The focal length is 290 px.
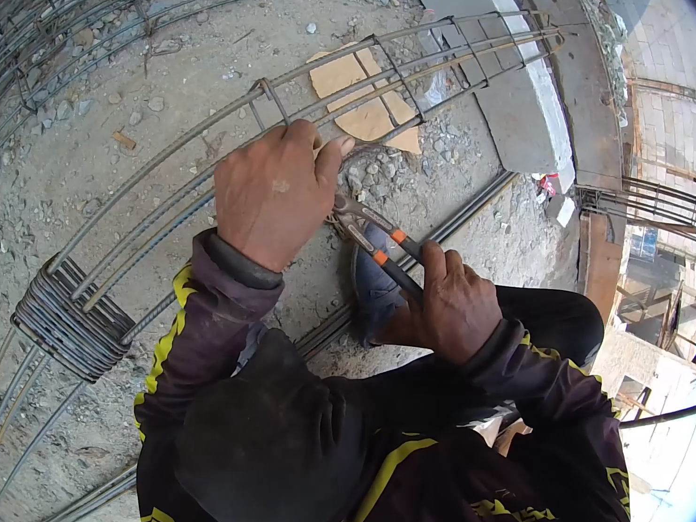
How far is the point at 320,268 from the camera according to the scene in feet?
1.87

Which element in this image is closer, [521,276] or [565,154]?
[565,154]

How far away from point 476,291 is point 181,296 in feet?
0.86

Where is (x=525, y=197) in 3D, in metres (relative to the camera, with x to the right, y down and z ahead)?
(0.644, -0.228, 0.882)

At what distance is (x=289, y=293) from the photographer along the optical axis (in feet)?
1.79

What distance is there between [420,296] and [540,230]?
3.373ft

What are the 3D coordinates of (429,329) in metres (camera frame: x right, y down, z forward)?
(0.082, 0.068, 0.276)

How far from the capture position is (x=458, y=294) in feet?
0.85

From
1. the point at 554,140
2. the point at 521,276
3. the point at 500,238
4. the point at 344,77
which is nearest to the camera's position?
the point at 344,77

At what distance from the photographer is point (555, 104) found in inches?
21.34

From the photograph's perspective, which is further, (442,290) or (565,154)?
(565,154)

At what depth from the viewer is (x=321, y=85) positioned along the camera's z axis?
1.548 ft

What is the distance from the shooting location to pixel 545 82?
0.51 m

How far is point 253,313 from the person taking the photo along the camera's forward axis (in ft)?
0.64

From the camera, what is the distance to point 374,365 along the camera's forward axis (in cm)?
69.1

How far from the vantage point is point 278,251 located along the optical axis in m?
0.20

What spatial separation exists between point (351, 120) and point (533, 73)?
1.569 ft

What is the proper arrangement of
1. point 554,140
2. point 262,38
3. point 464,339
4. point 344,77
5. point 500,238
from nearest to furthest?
point 464,339 → point 262,38 → point 344,77 → point 554,140 → point 500,238

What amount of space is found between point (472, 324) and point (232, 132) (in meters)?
0.46

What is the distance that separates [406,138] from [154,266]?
570 mm

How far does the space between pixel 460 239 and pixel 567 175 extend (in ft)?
2.29

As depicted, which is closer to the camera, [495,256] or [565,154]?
[565,154]

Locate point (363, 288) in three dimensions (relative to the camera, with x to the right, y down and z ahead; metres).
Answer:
(0.030, 0.052, 0.543)
